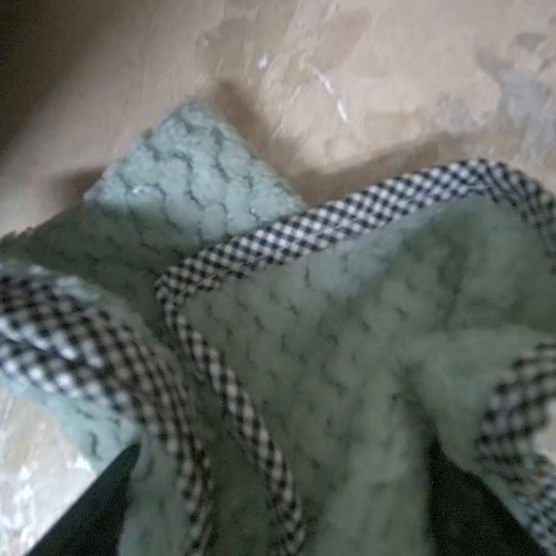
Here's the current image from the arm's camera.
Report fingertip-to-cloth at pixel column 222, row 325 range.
37 millimeters.
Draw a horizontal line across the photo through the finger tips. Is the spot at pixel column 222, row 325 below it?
No.
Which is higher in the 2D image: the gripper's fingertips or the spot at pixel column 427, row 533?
The gripper's fingertips.
